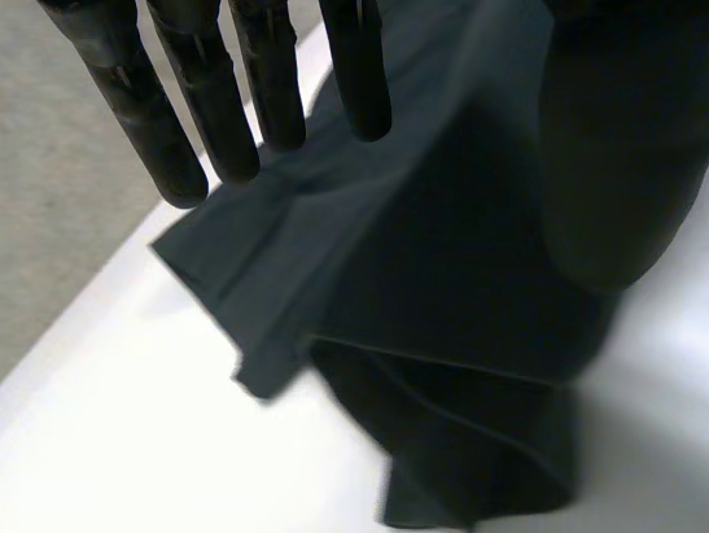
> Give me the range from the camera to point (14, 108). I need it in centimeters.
It's about 59.7 centimetres away.
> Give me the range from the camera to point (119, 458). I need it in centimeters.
It's about 34.4 centimetres away.
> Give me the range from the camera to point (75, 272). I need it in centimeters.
It's about 67.6 centimetres away.
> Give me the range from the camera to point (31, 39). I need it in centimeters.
It's about 58.9 centimetres away.
